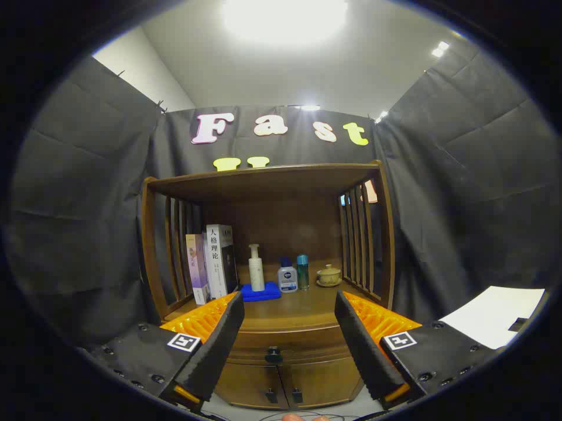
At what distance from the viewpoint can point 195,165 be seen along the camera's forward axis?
107.6 cm

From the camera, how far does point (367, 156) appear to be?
54.37 inches

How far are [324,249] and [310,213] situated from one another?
0.170m

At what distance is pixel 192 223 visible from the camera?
61.7 cm

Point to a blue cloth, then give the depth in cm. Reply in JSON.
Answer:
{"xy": [267, 294], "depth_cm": 52.4}

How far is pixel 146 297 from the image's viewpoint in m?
0.697

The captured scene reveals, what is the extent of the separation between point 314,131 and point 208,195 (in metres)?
1.107

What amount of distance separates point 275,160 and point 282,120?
1.415ft

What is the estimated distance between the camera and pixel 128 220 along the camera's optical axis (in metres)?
0.773

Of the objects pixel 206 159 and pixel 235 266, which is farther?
pixel 206 159

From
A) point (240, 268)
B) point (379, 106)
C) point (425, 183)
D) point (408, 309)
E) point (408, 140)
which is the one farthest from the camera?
point (379, 106)

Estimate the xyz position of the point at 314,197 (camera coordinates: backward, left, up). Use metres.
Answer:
(-0.735, -0.128, 0.057)

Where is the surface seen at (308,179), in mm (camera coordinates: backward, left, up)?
(-472, -69, 90)

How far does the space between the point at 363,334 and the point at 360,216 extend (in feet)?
1.616

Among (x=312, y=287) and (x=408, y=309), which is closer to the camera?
(x=312, y=287)

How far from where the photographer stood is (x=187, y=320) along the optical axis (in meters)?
0.087

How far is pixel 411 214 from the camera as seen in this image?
39.66 inches

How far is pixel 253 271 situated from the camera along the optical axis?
1.930 ft
